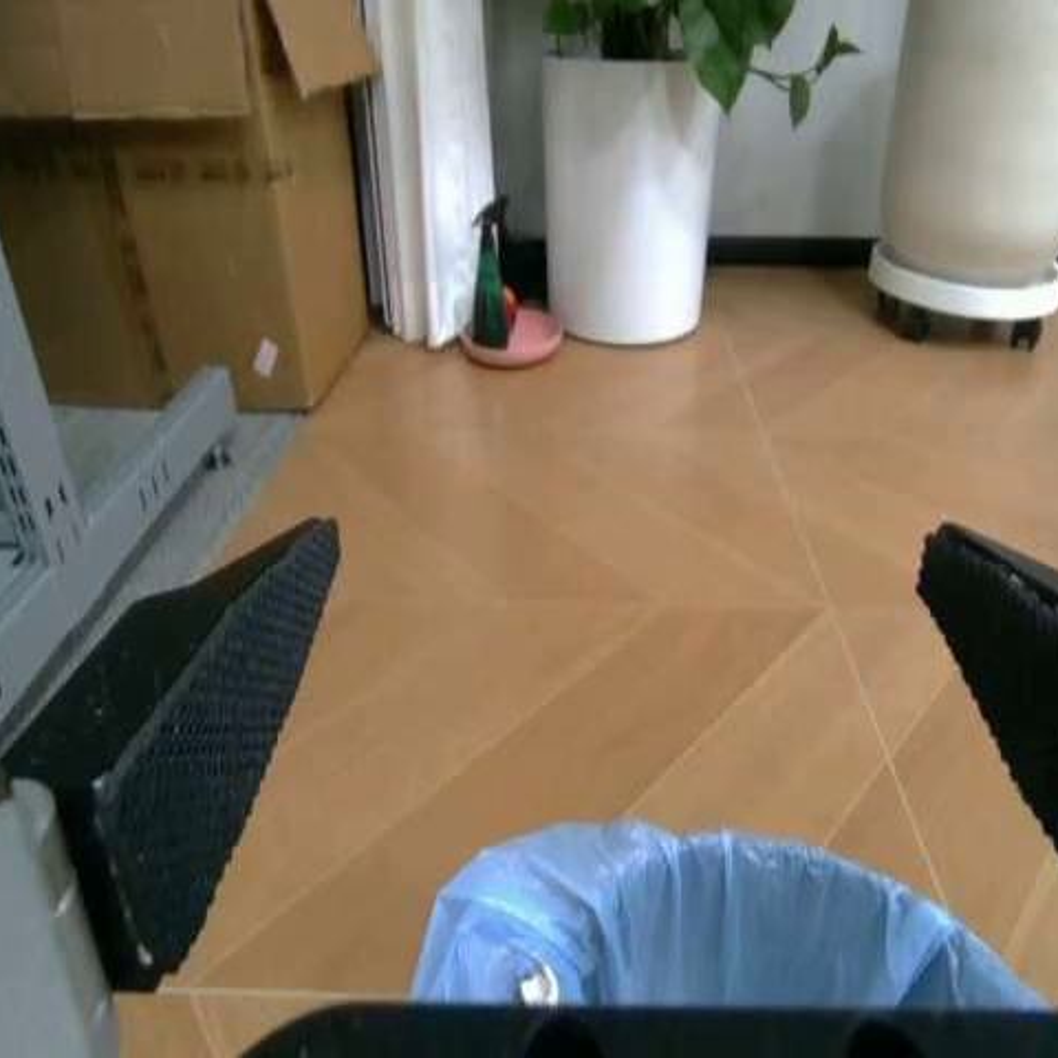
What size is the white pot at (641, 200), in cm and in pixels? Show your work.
True span ≈ 32.4 cm
Edges: (547, 200), (708, 200)
Span in pixels = 708 - 547 = 161 px
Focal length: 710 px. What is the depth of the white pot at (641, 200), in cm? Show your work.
Distance from the camera = focal length × true span / span in pixels = 710 × 32.4 / 161 = 142.9 cm
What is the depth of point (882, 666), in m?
0.801
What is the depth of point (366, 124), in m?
1.357
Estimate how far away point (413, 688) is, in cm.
77.5
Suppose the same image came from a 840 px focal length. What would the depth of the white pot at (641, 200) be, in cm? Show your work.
Distance from the camera = focal length × true span / span in pixels = 840 × 32.4 / 161 = 169.0 cm
